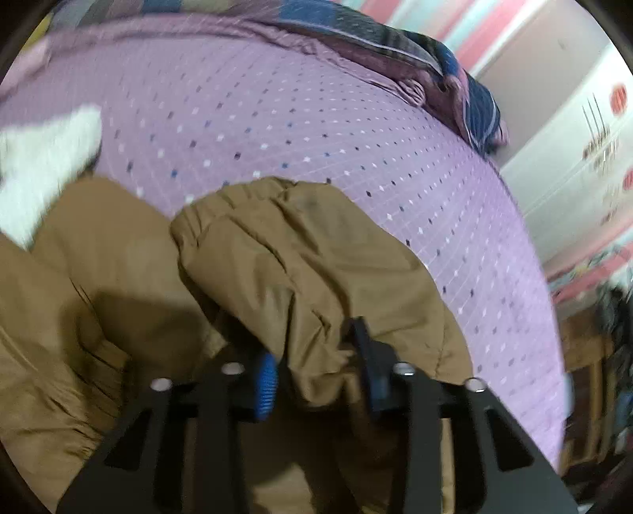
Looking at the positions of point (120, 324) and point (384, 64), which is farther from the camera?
point (384, 64)

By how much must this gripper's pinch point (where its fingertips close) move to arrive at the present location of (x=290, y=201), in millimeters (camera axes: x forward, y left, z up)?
(19, 18, 73)

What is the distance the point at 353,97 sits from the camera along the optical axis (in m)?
0.46

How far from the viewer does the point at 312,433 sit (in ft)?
0.38

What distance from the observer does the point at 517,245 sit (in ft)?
1.62

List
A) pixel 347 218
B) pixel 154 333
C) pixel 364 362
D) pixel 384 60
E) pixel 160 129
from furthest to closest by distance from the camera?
pixel 384 60 > pixel 160 129 > pixel 347 218 > pixel 154 333 > pixel 364 362

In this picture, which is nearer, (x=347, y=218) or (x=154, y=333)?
(x=154, y=333)

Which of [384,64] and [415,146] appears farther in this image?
[384,64]

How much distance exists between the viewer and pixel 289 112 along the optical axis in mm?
317

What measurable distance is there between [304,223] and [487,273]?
0.36m

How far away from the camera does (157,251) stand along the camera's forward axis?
0.12 m

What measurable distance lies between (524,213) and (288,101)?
1278 mm

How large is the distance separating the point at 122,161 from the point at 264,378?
0.809 feet

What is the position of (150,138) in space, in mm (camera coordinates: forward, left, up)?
(197, 183, 133)

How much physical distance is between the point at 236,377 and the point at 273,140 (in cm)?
27.2

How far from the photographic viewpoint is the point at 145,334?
10.6 centimetres

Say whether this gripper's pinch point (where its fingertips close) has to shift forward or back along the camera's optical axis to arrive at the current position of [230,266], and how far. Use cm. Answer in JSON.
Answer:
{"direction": "back", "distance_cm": 1.9}

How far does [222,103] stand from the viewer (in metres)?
0.27

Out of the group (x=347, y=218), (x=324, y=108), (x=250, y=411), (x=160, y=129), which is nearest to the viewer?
(x=250, y=411)

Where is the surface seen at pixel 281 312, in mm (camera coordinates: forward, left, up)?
(105, 16, -23)

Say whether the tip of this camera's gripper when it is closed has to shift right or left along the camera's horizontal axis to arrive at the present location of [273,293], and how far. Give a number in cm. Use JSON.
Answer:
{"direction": "left", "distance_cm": 2.0}

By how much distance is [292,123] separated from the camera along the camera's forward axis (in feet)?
0.99

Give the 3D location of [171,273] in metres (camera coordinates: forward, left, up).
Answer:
(0.120, 0.082, -0.007)

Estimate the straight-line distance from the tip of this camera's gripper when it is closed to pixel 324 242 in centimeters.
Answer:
4.7

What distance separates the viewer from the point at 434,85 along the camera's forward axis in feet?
1.93

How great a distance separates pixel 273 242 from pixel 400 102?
0.72 m

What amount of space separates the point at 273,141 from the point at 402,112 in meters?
0.48
